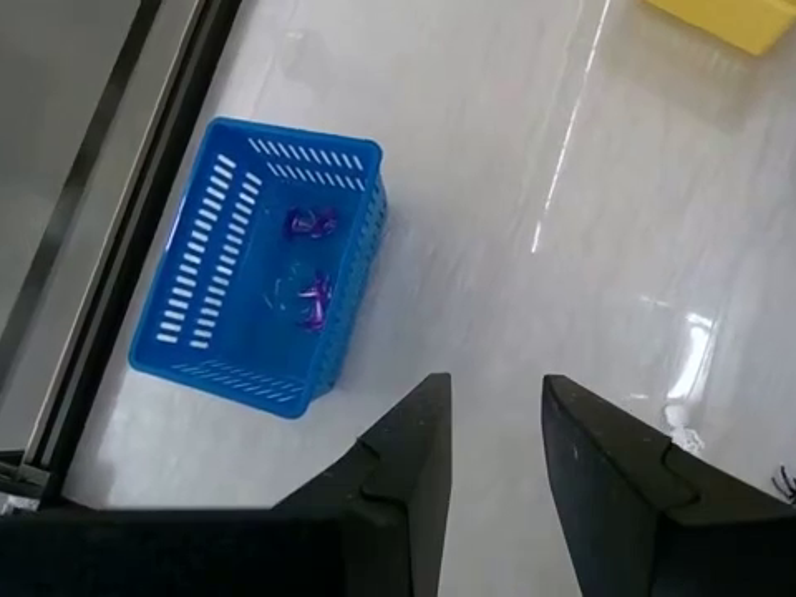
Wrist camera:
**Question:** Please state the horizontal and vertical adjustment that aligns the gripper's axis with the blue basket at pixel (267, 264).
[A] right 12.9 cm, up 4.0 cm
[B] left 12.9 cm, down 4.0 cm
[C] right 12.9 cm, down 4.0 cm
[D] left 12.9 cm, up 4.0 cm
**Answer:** B

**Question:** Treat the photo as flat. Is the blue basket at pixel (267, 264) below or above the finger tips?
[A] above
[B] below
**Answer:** A

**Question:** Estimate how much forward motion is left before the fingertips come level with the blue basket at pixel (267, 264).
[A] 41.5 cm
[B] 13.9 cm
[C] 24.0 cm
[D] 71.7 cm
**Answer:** C

